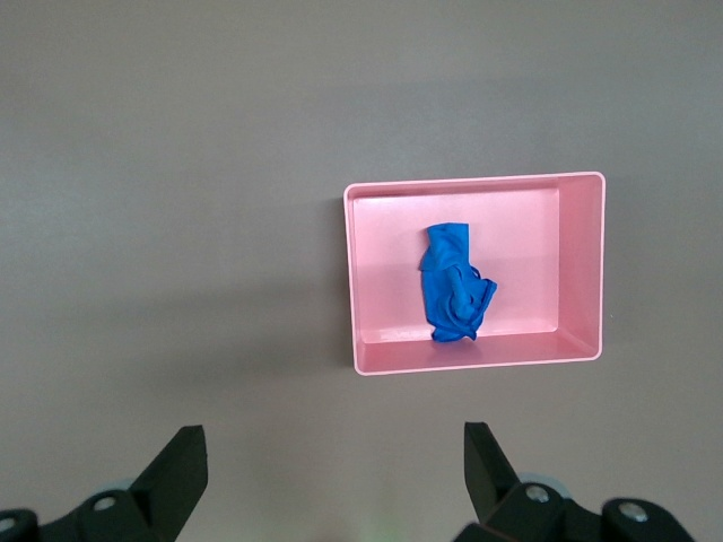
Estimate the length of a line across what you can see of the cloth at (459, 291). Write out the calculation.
Physical size ≈ 15.9 cm
Opposite edges: (453, 223), (464, 336)
Size in the image = √((464 - 453)² + (336 - 223)²) = 114 px
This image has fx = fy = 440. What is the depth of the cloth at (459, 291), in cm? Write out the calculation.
Depth = focal length × physical size / size in the image = 440 × 15.9 / 114 = 61.4 cm
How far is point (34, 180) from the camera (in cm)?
59.9
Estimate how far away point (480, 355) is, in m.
0.586
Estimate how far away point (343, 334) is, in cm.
64.2
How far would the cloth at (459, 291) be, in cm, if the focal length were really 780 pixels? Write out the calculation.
Depth = focal length × physical size / size in the image = 780 × 15.9 / 114 = 108.8 cm
